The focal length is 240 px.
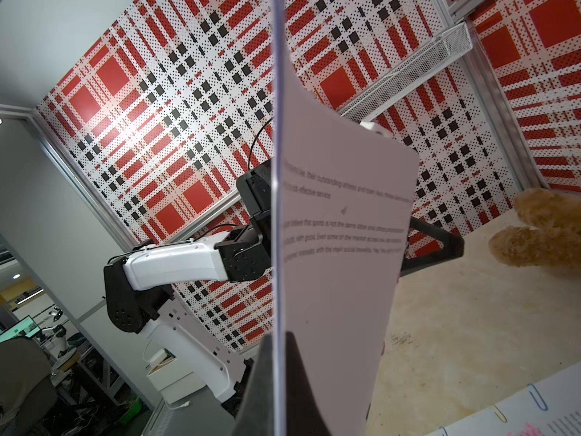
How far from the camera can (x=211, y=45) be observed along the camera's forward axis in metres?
0.608

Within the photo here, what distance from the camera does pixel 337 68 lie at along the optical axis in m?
0.627

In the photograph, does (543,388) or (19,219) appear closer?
(543,388)

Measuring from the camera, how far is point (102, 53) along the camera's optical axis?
23.85 inches

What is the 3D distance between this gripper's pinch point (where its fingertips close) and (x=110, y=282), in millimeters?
405

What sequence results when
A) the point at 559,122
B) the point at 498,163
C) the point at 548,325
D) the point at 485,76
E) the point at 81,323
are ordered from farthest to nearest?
the point at 81,323 > the point at 498,163 > the point at 485,76 > the point at 559,122 > the point at 548,325

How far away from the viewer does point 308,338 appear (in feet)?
0.349

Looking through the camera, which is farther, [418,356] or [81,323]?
[81,323]

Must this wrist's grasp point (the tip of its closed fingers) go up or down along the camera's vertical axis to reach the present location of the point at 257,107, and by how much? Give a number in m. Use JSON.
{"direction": "up", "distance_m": 0.327}

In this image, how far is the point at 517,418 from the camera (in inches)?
13.14

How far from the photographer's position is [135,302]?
1.264 ft

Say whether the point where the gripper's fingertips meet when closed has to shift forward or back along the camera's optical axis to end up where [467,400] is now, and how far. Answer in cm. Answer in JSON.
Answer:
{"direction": "forward", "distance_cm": 28.3}

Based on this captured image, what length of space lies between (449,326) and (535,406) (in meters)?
0.158

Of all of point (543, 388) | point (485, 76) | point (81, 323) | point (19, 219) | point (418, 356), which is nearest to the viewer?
point (543, 388)

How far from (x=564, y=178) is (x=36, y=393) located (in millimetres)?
3163

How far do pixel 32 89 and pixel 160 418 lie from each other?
1.010 meters

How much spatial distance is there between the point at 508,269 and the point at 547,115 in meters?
0.319

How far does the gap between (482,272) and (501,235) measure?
0.139 meters

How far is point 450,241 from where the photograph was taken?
0.230 m

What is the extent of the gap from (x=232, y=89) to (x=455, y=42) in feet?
1.690

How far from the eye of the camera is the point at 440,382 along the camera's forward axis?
0.418 meters

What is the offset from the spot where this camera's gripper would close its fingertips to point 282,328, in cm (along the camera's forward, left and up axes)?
(-1.2, -0.2, 1.4)

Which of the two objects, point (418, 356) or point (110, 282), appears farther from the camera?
point (418, 356)

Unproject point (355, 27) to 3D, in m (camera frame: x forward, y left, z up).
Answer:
(0.605, -0.159, 0.438)

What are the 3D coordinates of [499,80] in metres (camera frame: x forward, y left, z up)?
(0.597, -0.486, 0.300)

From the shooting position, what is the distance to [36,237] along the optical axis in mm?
767

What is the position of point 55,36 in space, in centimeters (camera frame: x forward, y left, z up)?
(59.5, 61.6, 44.4)
